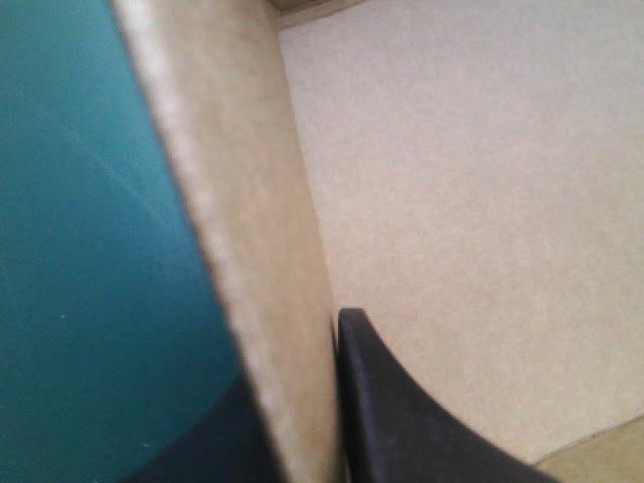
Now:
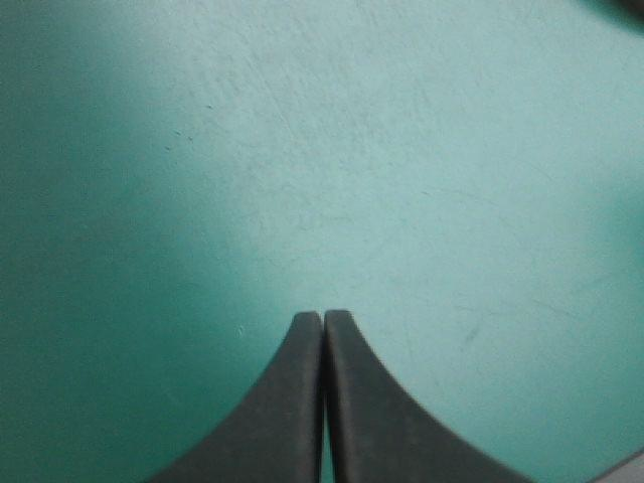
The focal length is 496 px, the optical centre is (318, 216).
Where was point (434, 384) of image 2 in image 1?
out of view
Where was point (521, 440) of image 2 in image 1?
out of view
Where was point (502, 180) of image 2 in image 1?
out of view
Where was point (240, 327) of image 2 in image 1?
out of view
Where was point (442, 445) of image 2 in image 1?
on the gripper
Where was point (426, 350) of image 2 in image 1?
out of view
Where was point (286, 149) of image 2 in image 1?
out of view
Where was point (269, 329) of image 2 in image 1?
out of view
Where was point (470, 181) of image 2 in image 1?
out of view
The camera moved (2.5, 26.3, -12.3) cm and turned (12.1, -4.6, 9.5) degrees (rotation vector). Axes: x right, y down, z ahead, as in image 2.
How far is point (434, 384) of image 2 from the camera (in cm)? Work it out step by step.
In image 1: out of view, so can't triangulate
Estimated depth: about 29.8 cm
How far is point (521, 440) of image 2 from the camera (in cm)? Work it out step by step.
In image 1: out of view, so can't triangulate
Estimated depth: about 28.9 cm
